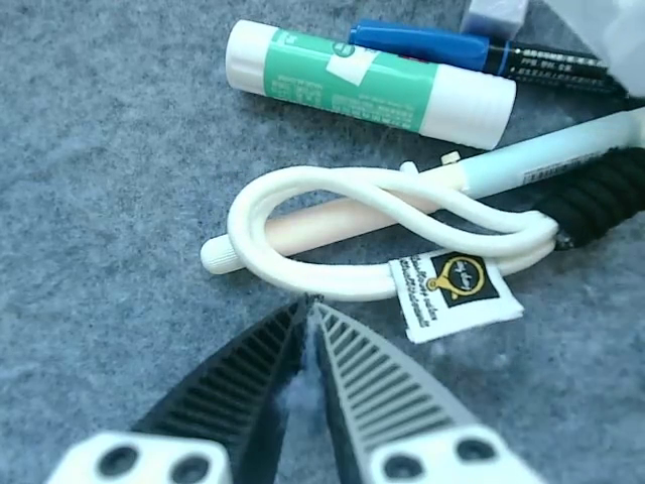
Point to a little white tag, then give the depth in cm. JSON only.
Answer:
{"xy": [454, 292], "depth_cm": 12.0}

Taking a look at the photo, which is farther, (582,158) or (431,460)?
(582,158)

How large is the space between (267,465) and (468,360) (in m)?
0.07

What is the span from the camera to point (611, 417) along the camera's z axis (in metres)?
0.13

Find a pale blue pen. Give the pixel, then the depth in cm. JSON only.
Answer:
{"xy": [544, 150], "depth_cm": 12.8}

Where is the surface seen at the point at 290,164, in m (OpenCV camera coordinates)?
(-0.010, -0.024, 0.138)

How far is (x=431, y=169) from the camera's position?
0.13m

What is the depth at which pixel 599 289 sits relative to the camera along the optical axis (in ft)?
0.43

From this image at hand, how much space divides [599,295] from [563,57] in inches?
2.73

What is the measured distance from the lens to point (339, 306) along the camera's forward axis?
132 millimetres

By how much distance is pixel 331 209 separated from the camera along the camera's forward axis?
0.426 ft

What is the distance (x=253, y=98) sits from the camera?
0.14 meters

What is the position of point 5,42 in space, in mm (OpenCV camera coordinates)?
(-102, -64, 145)

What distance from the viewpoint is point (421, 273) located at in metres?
0.12

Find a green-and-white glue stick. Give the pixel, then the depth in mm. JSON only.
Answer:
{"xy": [369, 86], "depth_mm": 126}

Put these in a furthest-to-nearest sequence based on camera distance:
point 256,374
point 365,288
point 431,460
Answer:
point 365,288
point 256,374
point 431,460

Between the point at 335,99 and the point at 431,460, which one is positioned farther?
the point at 335,99

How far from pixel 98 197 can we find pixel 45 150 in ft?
0.07

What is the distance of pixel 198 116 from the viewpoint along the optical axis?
0.14m

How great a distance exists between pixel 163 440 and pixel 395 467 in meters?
0.04
